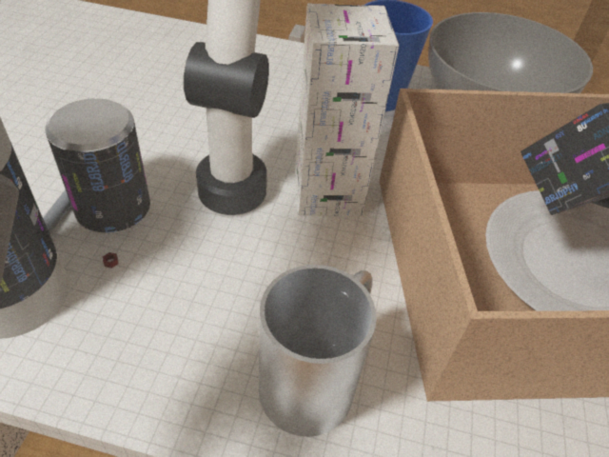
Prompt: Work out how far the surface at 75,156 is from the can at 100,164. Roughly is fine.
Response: Around 2 cm, point to point.

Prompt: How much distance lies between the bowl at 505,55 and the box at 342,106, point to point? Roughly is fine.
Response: Around 40 cm.

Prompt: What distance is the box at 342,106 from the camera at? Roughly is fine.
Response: Somewhere near 46 cm.

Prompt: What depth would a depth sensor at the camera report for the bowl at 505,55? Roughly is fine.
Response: That's 74 cm.

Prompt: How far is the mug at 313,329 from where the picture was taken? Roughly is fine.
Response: The depth is 43 cm.

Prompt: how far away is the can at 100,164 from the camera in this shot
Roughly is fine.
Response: Roughly 46 cm from the viewpoint.

